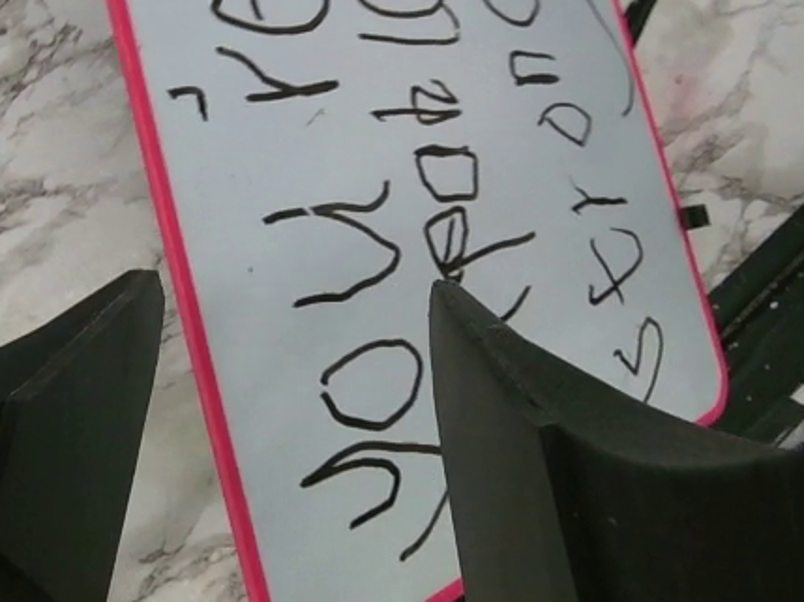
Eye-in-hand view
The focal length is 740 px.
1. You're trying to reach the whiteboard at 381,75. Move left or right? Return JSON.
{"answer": "right"}
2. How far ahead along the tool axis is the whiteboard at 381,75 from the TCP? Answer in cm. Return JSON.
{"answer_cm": 15.0}
